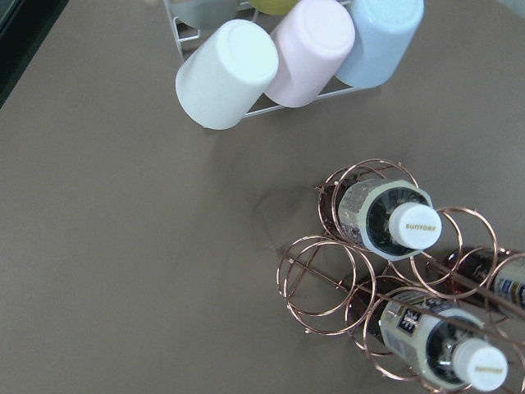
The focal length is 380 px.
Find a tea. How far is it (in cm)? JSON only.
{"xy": [393, 220], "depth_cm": 29.8}
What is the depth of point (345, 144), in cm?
45.6
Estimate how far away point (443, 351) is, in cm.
30.3
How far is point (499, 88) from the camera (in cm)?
47.2
